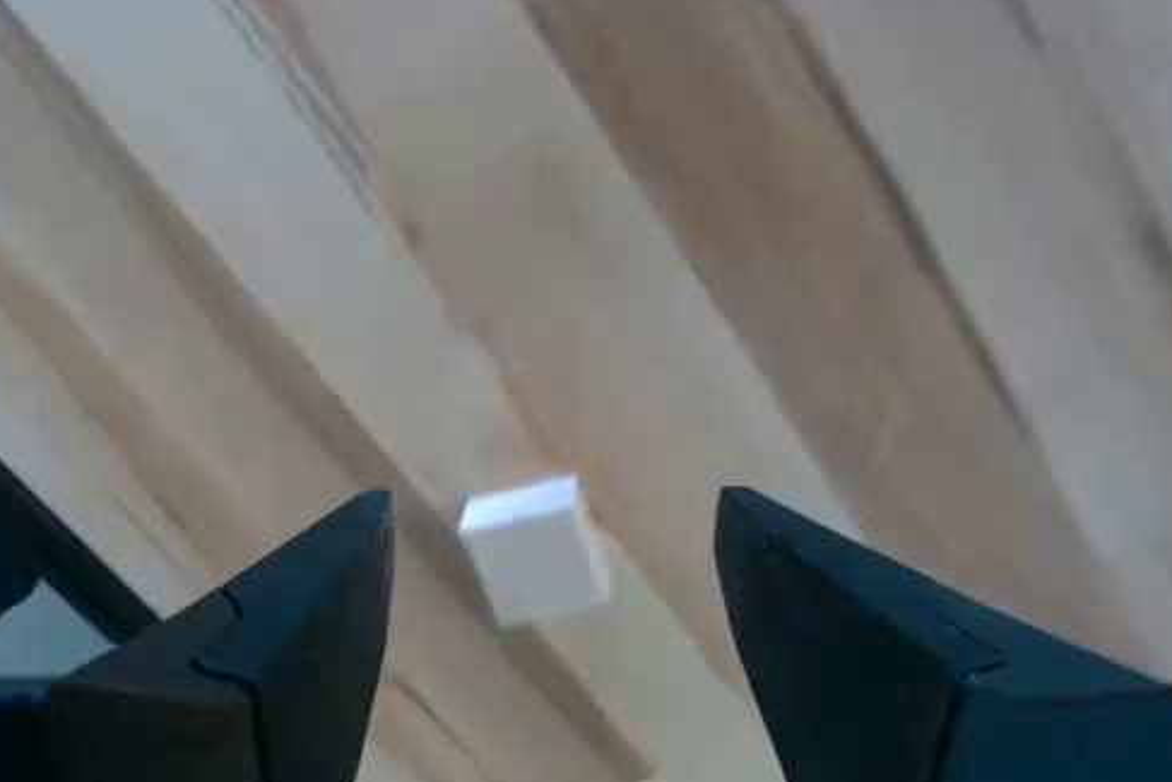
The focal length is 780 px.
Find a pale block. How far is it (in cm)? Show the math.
Position in the image: (533, 549)
Edges: (474, 569), (598, 538)
Size in the image = √((598 - 474)² + (569 - 538)²) = 128 px
Actual size ≈ 3.5 cm
Depth = focal length × actual size / size in the image = 780 × 3.5 / 128 = 21.3 cm
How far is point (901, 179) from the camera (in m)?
0.160
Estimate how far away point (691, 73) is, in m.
0.157
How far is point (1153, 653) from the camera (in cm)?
19.8
